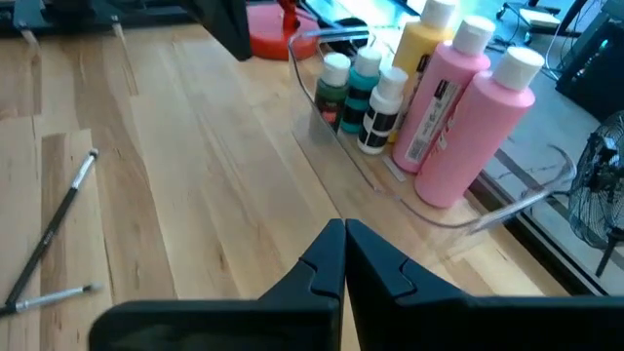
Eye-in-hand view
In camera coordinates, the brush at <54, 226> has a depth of 26.5 cm.
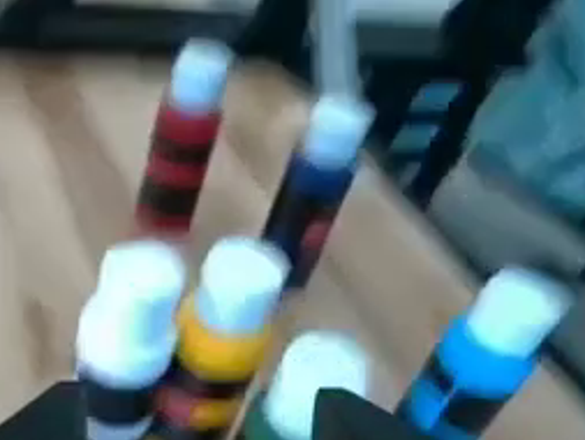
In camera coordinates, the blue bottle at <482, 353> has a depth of 29.2 cm.
